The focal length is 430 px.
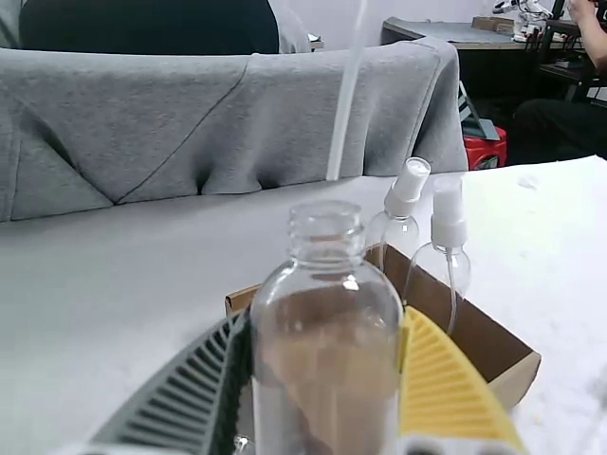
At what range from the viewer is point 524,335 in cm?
35.7

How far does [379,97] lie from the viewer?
0.44 metres

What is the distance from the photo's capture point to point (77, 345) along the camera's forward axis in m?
0.34

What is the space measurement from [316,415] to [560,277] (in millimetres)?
393

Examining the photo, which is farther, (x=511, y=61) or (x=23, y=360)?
(x=511, y=61)

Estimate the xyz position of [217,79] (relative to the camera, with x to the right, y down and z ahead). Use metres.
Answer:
(-0.069, -0.117, 0.337)

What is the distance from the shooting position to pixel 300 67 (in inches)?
14.31

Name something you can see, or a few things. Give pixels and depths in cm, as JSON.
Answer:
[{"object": "grey cushioned backrest", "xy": [190, 123], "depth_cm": 37.7}, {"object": "cardboard box", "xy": [475, 333], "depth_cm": 30.8}]

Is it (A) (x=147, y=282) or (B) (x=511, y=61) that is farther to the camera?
(B) (x=511, y=61)

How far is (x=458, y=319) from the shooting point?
0.32 meters

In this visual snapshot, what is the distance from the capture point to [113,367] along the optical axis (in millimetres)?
319

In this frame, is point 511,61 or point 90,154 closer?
point 90,154

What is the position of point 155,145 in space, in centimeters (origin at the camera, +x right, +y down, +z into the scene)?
(-13.7, -7.6, 39.0)

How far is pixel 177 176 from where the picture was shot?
1.466 feet

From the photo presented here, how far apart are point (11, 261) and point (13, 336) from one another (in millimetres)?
107

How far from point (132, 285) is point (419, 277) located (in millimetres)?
259

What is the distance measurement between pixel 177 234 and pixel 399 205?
10.19 inches

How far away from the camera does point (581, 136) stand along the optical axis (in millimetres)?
1205
